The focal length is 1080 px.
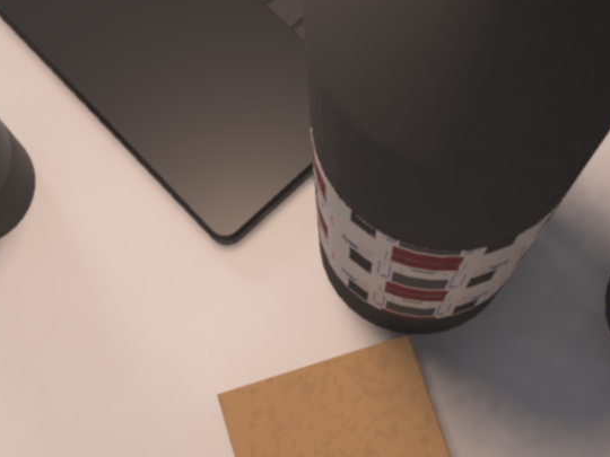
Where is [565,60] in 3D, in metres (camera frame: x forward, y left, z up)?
(0.239, -0.057, 0.037)

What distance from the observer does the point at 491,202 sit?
284 mm

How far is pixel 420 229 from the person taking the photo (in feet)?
1.035

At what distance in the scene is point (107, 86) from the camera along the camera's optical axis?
1.662ft

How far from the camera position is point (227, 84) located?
505 mm

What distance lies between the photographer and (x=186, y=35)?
1.681 ft

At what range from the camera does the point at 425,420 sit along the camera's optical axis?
0.447 metres

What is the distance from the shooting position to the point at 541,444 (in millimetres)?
470

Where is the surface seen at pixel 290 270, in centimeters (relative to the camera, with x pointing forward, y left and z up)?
(49.3, 0.6, -1.9)

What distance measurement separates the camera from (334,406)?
449 mm

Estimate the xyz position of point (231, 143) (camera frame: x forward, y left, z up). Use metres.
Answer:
(0.497, 0.034, 0.039)

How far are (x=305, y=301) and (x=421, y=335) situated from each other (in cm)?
5.4

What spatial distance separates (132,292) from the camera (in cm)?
49.3
